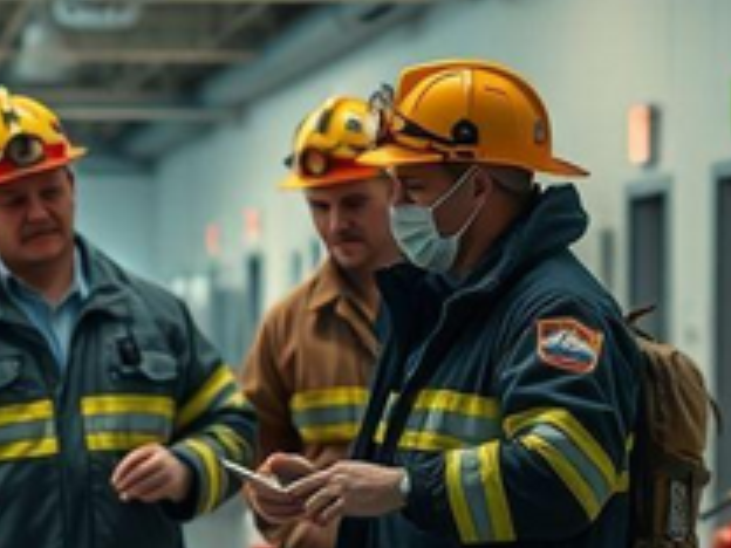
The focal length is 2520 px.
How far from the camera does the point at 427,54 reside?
16.0m

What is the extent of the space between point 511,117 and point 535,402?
50 centimetres

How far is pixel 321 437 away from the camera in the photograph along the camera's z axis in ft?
16.9

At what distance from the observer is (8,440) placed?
441 centimetres

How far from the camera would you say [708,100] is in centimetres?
1091

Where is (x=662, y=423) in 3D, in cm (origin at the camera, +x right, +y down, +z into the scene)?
(42, 21, 366)

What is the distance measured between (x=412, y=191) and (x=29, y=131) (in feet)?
3.33

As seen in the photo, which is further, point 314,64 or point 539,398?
point 314,64

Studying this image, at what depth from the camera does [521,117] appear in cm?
375

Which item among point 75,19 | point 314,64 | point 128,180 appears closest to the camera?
point 75,19

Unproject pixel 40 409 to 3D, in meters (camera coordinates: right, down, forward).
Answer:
(-0.57, 0.24, 4.42)

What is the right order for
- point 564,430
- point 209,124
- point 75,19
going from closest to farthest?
point 564,430, point 75,19, point 209,124

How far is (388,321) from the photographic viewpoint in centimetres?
378

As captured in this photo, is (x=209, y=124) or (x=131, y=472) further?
(x=209, y=124)

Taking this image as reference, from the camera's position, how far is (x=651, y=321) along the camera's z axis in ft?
41.1

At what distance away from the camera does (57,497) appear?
4385mm

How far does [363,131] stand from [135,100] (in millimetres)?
18010

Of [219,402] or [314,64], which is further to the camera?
[314,64]

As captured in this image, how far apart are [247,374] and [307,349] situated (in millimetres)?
193

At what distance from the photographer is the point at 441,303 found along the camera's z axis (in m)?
3.69

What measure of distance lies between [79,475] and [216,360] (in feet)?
1.31

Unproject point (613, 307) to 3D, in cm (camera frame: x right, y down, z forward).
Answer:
(35, 5, 360)

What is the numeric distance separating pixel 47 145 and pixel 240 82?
16061 mm
